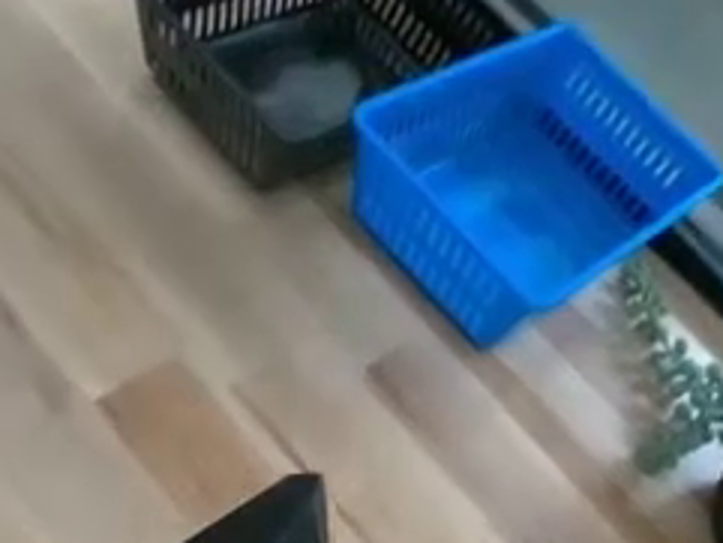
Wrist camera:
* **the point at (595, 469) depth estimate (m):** 0.401
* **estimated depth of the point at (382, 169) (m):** 0.401
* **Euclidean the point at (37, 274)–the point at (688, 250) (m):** 0.302
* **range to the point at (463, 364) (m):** 0.413
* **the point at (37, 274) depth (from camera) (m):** 0.378
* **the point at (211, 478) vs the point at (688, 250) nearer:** point at (211, 478)
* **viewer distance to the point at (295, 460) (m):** 0.361
